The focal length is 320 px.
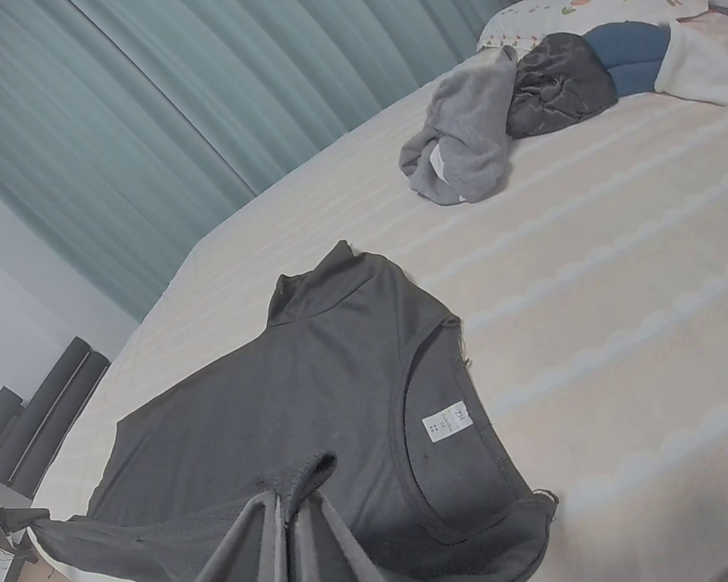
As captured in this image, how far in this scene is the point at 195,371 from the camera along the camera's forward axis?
487mm

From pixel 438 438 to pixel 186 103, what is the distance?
183.5cm

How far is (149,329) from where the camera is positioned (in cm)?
89.4

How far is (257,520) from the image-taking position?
0.214 feet

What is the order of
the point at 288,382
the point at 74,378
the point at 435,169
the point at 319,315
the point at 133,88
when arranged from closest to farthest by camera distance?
the point at 288,382 < the point at 319,315 < the point at 435,169 < the point at 133,88 < the point at 74,378

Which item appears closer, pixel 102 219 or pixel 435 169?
pixel 435 169

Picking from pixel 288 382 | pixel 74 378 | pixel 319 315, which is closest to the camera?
pixel 288 382

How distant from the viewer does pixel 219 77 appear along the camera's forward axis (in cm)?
131.4

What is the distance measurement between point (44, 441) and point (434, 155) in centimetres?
243.2

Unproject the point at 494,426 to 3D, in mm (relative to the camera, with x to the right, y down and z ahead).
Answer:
(90, 86, 202)

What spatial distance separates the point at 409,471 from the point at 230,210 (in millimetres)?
1811

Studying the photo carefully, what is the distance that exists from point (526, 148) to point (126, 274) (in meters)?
2.512

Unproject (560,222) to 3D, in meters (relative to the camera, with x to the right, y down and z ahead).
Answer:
(0.193, -0.068, 0.301)

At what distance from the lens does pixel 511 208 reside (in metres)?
0.356

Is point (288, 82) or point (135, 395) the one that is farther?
point (288, 82)

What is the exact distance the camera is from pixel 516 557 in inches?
5.16

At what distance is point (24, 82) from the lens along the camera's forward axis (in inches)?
40.75

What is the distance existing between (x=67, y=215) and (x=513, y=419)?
2.624 meters

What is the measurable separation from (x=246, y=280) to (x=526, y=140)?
57.9 cm

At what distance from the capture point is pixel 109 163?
1479 millimetres

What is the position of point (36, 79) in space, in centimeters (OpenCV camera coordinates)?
(-177.0, -135.8, 105.5)

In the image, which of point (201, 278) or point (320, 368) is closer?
point (320, 368)

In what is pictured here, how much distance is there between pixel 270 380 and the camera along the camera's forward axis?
1.151ft
